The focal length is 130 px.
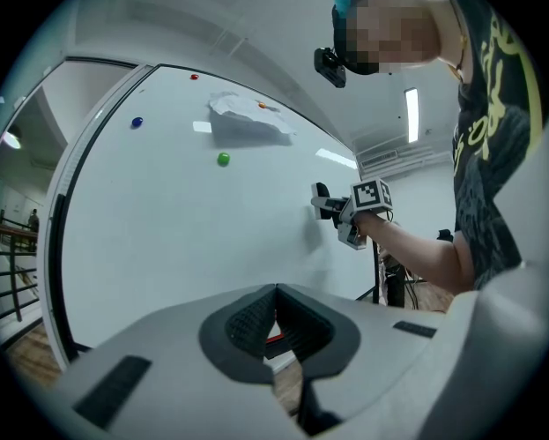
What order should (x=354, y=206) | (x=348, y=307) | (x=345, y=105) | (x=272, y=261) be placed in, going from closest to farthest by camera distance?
(x=348, y=307) < (x=354, y=206) < (x=272, y=261) < (x=345, y=105)

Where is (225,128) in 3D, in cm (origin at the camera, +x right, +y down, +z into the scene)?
(-14.1, -26.4, 32.2)

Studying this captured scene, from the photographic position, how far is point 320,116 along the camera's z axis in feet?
7.503

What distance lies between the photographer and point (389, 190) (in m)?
0.256

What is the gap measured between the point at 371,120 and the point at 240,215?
3.620 metres

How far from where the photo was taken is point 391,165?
276.6cm

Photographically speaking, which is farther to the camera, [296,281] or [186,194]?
[296,281]

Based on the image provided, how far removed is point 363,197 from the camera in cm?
25.7

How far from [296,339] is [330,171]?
0.619m

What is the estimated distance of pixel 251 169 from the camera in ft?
1.116

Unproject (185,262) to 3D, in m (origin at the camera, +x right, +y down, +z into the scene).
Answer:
(-0.169, 0.081, 0.217)

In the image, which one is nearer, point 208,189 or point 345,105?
point 208,189

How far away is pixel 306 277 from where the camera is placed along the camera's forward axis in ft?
1.157

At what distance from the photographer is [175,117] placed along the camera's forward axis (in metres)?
0.248

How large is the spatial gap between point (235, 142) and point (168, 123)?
0.188m

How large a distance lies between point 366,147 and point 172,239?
4.390 meters

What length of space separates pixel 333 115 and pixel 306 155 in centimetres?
280.2

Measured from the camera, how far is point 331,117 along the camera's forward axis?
226.3 cm

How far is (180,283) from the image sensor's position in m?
0.203

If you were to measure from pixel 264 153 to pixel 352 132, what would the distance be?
346.6 centimetres

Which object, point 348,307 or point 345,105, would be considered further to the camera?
point 345,105

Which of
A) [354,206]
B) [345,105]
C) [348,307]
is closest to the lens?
[348,307]

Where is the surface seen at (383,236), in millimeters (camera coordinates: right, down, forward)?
(247, 38, 249)
